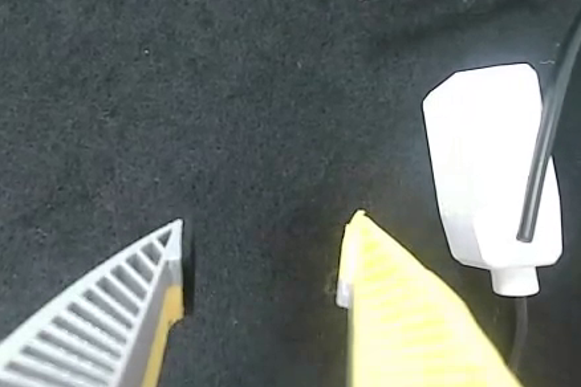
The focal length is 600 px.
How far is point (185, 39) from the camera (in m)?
0.178
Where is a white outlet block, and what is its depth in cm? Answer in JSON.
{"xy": [490, 166], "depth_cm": 14.4}
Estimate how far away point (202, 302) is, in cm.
16.6
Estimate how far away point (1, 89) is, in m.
0.177
